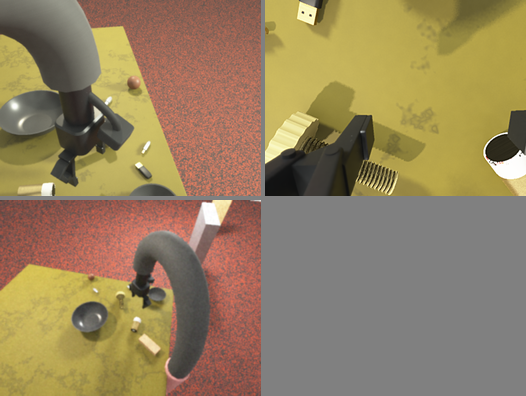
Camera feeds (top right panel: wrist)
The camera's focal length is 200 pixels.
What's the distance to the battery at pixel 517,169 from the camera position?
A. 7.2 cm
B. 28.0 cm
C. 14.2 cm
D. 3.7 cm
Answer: C
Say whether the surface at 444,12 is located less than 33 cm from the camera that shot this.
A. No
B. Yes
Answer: B
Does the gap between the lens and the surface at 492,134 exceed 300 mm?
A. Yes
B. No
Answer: B
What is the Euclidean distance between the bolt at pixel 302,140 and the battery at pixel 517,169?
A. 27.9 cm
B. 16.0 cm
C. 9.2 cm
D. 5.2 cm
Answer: B
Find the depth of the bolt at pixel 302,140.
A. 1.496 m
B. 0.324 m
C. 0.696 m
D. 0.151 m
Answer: D
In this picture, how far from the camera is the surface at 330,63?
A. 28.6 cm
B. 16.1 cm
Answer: B
